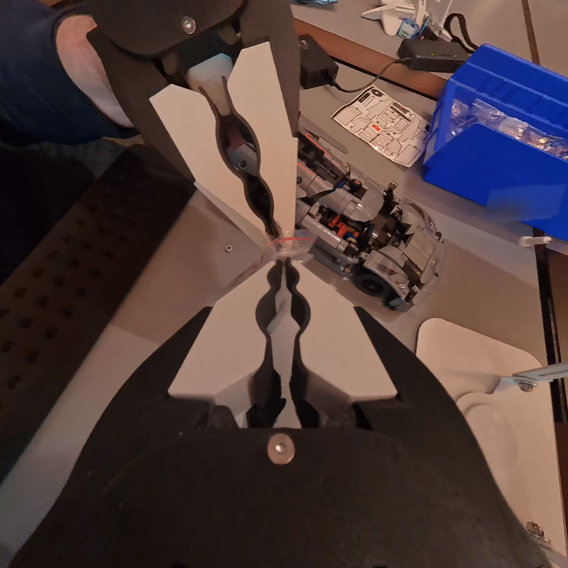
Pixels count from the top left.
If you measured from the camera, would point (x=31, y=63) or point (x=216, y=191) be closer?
Point (x=216, y=191) sits closer.
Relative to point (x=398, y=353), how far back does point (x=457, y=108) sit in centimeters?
About 34.1 cm.
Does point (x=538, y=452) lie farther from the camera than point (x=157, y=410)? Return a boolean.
true
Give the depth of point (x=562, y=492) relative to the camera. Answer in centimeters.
Point (x=562, y=492) sits about 25.0 cm away.
